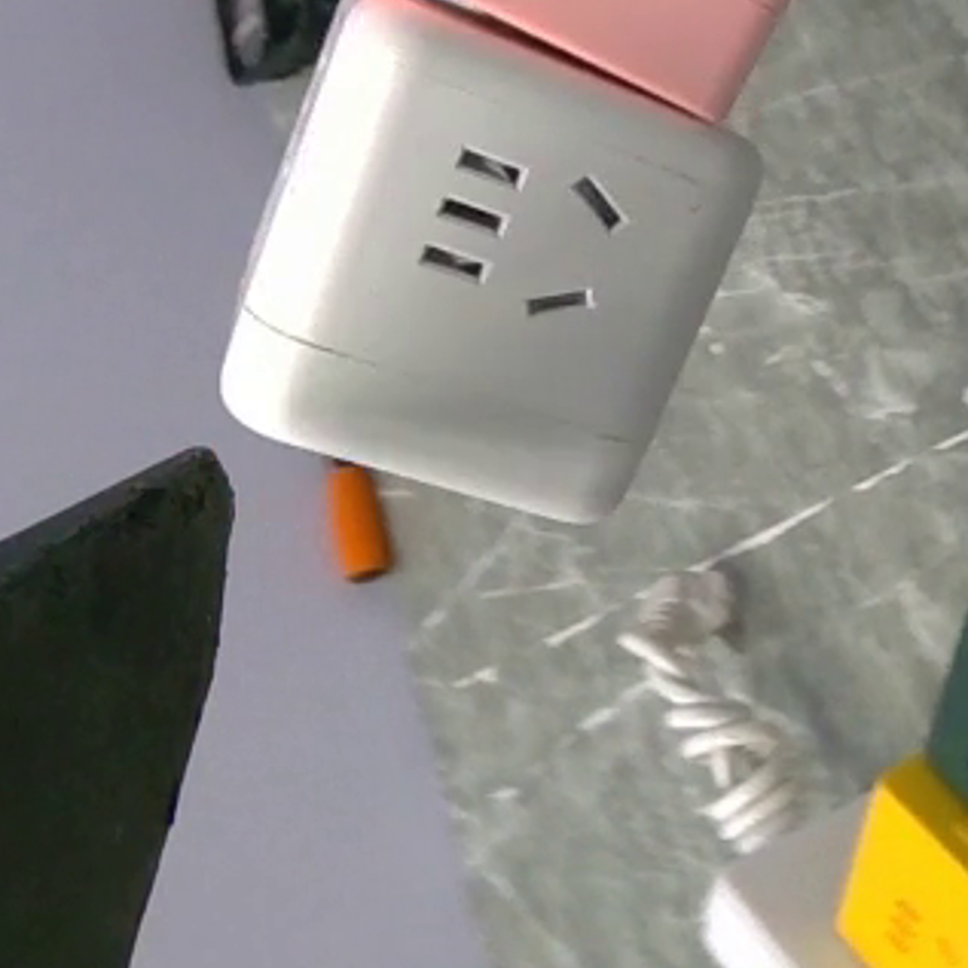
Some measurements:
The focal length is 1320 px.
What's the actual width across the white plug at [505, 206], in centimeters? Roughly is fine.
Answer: Best guess: 6 centimeters.
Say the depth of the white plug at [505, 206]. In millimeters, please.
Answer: Roughly 163 millimeters.
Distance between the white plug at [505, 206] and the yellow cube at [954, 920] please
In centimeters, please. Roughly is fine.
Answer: I'd say 24 centimeters.
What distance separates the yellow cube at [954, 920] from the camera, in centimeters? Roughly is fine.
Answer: It's about 32 centimeters away.
